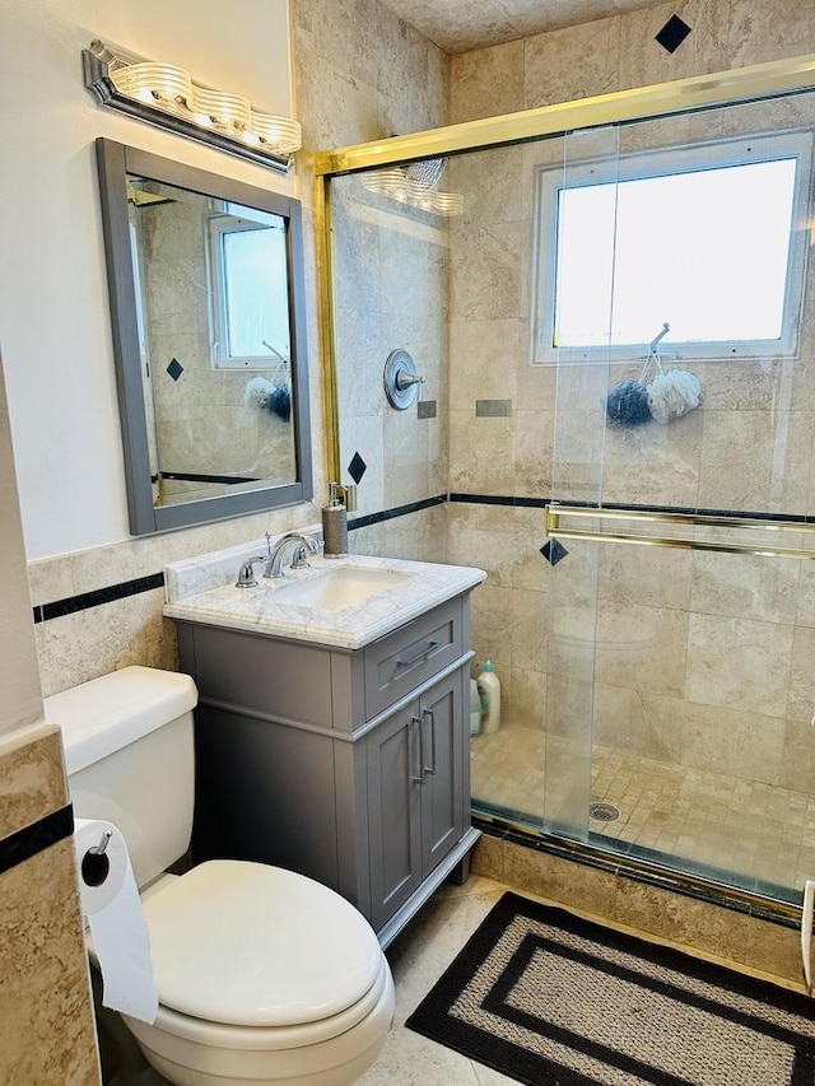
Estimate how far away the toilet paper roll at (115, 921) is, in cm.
76.4
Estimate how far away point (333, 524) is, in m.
2.32
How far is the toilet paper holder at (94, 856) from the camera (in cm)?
73.7
